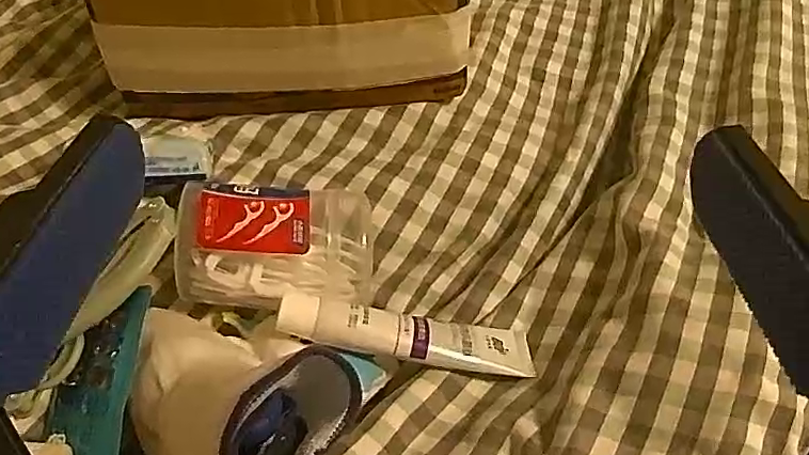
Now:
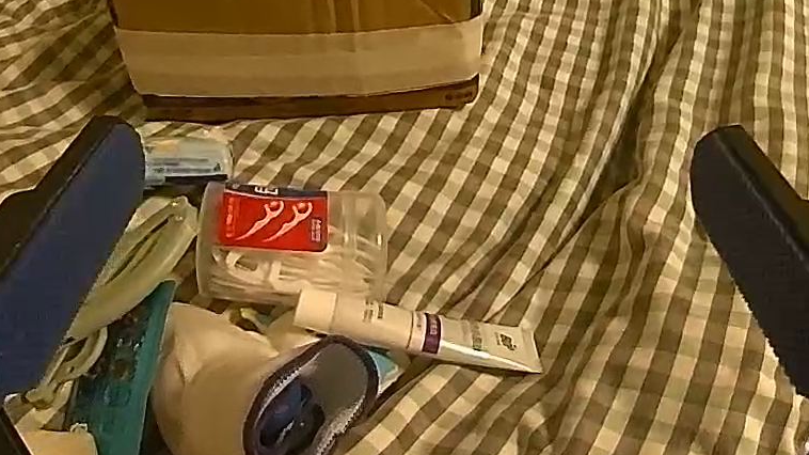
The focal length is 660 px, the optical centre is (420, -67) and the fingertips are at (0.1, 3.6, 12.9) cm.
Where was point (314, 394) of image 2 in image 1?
[296, 405]
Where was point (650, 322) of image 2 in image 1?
[647, 324]
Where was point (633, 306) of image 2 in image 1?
[629, 306]
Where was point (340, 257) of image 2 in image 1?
[325, 259]
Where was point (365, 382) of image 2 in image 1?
[348, 394]
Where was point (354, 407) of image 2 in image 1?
[337, 421]
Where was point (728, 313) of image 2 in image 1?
[728, 314]
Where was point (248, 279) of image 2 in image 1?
[228, 282]
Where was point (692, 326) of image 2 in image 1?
[691, 328]
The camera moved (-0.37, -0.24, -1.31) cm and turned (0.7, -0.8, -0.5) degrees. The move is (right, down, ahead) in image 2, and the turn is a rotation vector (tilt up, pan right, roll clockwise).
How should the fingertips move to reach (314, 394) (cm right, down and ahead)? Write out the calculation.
In image 1: (296, 405)
Lens distortion: too large to triangulate
Estimated depth ≈ 19.2 cm
Right of the camera ≈ -3.8 cm
Down from the camera ≈ 16.5 cm
From the fingertips = (right, down, depth) - fingertips = (-3.8, 16.5, 19.2) - (0.1, 3.6, 12.9) = (-3.9, 12.9, 6.3) cm
Between the fingers? no
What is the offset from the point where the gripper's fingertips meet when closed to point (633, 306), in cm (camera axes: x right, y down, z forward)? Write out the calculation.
In image 1: (629, 306)
Lens distortion: large, but it has little effect on this depth
Without the rotation = (629, 306) rotated by (-0.7, 0.8, 0.5) degrees = (637, 320)
Parallax in y = 320 - 306 = 14 px
Pixels from centre = 320 - (-67) = 387 px
Depth = (focal length * move down - pixels from centre * move ahead) / parallax = (660 * (-0.24) - 387 * (-1.31)) / 14 = (-158.4 - (-506.97)) / 14 = 348.57 / 14 = 24.9 cm
Right of the camera ≈ 9.5 cm
Down from the camera ≈ 16.6 cm
From the fingertips = (right, down, depth) - fingertips = (9.5, 16.6, 24.9) - (0.1, 3.6, 12.9) = (9.4, 13.0, 12.0) cm
Between the fingers? no
